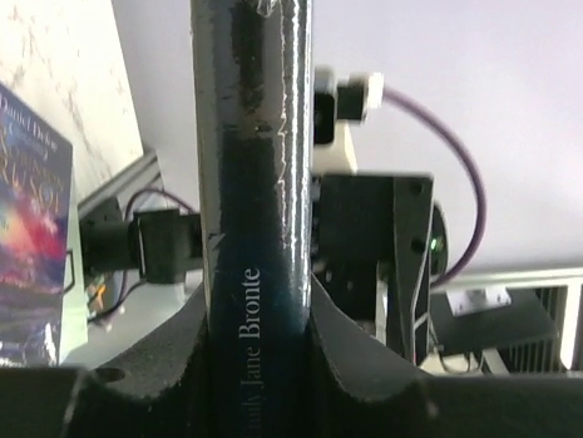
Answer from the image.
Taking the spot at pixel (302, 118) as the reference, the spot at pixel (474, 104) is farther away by 701 millimetres.
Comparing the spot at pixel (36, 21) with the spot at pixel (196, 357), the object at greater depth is the spot at pixel (36, 21).
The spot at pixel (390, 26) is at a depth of 744 millimetres.
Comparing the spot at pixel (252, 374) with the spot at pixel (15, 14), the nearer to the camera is the spot at pixel (252, 374).
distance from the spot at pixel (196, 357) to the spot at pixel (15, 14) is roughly 531 millimetres
